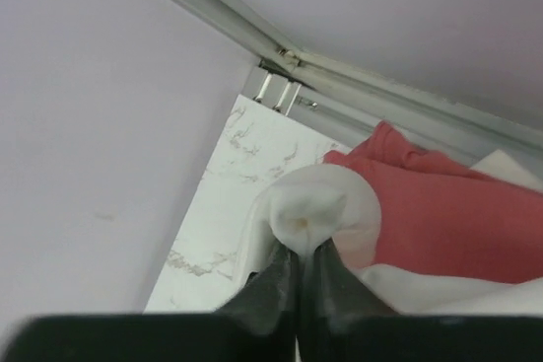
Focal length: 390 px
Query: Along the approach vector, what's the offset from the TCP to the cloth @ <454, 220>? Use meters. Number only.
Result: 0.045
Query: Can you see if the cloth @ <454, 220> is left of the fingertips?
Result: No
